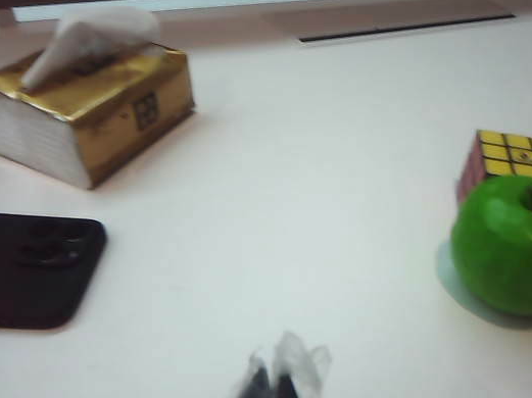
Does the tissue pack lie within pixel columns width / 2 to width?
No.
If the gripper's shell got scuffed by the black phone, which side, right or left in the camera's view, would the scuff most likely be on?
Left.
